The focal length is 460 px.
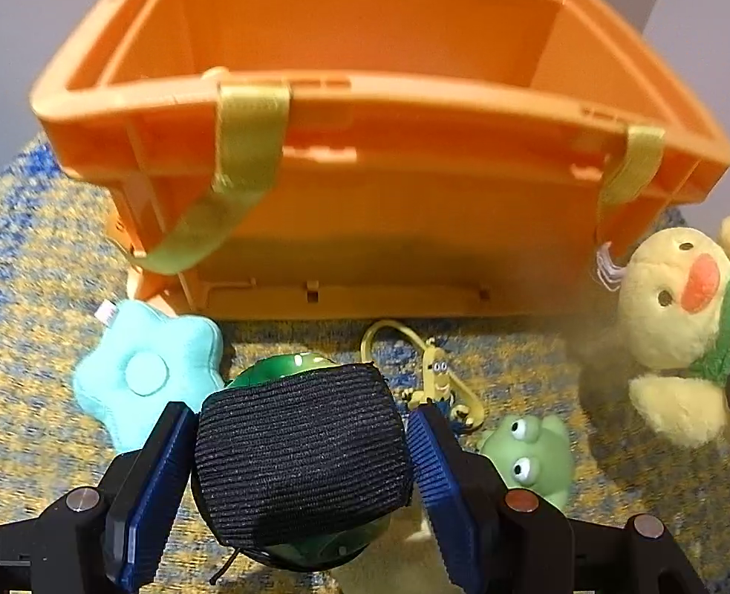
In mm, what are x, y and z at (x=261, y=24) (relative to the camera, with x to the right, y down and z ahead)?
(-62, -177, 252)

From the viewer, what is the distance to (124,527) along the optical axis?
0.204 ft

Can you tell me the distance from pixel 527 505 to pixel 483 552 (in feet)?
0.05

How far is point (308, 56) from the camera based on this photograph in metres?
0.28

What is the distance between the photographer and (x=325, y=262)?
0.715 ft

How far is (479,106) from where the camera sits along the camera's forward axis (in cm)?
13.3

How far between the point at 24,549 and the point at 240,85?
0.13 meters

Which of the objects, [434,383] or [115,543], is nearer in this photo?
[115,543]

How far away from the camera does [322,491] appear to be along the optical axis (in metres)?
0.10

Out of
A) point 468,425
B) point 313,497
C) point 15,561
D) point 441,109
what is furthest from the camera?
point 468,425

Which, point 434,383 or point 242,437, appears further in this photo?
point 434,383

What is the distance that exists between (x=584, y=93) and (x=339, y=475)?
263 mm

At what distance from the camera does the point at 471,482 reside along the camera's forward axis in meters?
0.08

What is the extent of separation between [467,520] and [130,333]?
0.18 m

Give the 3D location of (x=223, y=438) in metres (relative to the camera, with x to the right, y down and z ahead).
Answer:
(-0.033, 0.034, 0.101)

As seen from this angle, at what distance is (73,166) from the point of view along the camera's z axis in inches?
5.08

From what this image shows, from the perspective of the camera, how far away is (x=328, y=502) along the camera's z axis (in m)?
0.10
